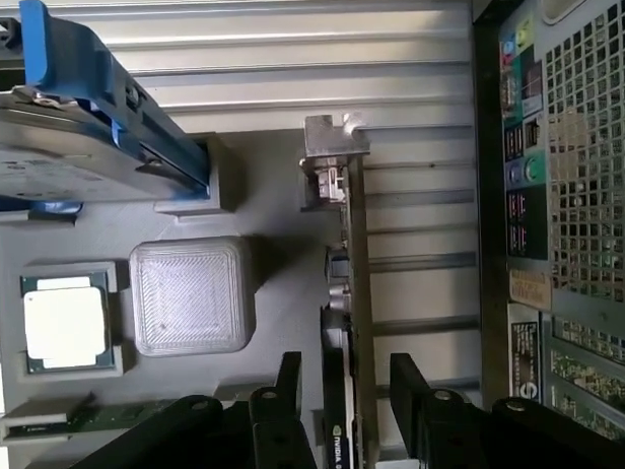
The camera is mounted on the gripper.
Does the photo show a CPU?
Yes
Depth reading at the grey tray near 276,196 (m)? If it isn't there, say skip.
The depth is 0.237 metres.
Where in the image do you see the drive, and how far from the camera (in m)? If it isn't there, say skip.
63,144, 0.111 metres
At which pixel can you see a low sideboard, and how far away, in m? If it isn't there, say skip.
skip
